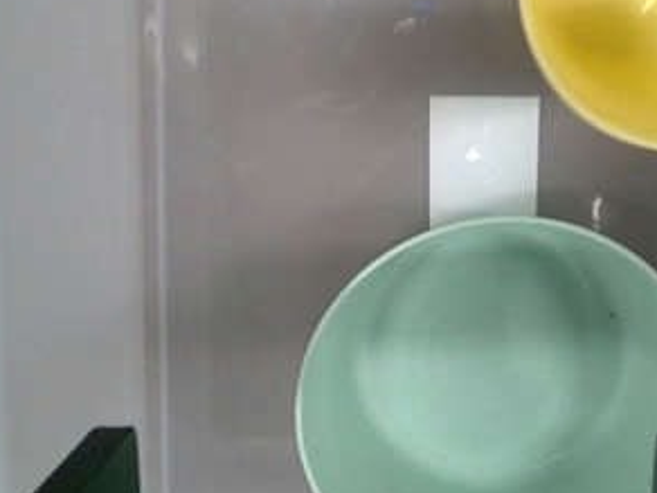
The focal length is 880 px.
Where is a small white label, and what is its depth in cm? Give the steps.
Pixel: (482, 160)
Opposite edges: (483, 97), (483, 214)
Size in pixels = 214 - 97 = 117 px
Physical size ≈ 3.9 cm
Distance = focal length · physical size / size in pixels = 880 · 3.9 / 117 = 29.3 cm
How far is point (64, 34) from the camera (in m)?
0.23
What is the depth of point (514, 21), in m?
0.28
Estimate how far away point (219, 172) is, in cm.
28.6
